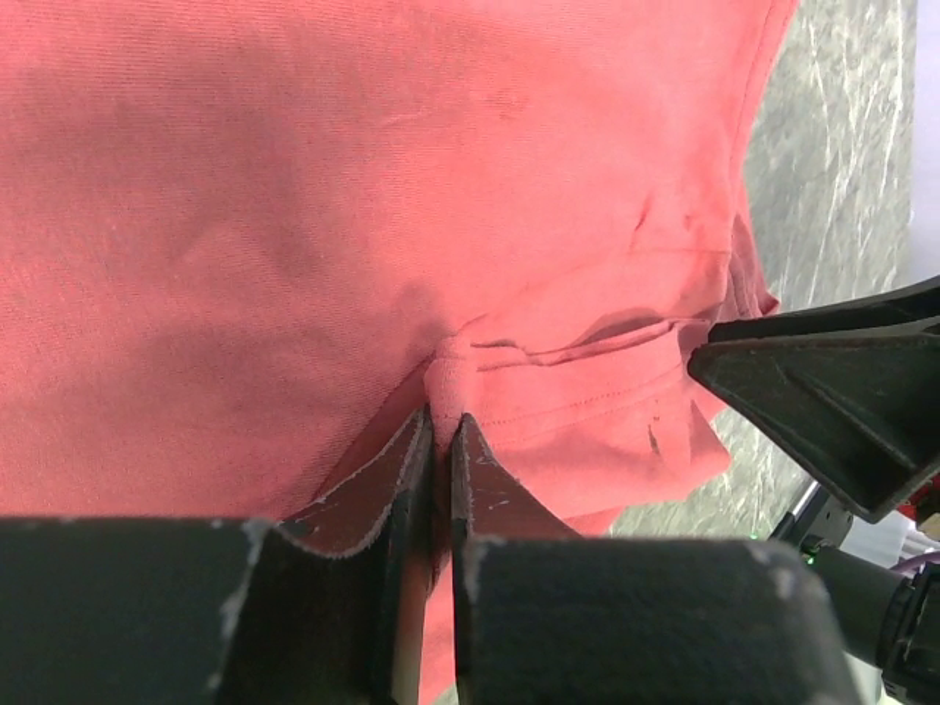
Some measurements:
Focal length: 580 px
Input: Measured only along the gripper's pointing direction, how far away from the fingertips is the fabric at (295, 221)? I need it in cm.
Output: about 3.0cm
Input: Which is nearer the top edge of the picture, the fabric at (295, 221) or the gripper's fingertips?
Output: the fabric at (295, 221)
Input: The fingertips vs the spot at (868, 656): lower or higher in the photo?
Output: higher
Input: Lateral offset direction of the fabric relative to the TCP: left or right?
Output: left
